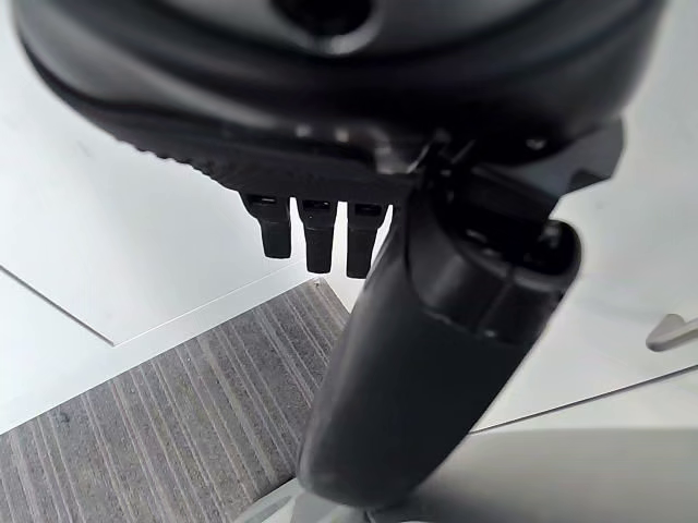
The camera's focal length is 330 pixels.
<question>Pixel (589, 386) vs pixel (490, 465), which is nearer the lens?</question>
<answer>pixel (490, 465)</answer>
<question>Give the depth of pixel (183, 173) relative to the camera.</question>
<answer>~0.393 m</answer>
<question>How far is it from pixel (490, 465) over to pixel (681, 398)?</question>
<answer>~0.162 m</answer>
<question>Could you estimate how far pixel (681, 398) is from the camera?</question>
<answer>~0.199 m</answer>
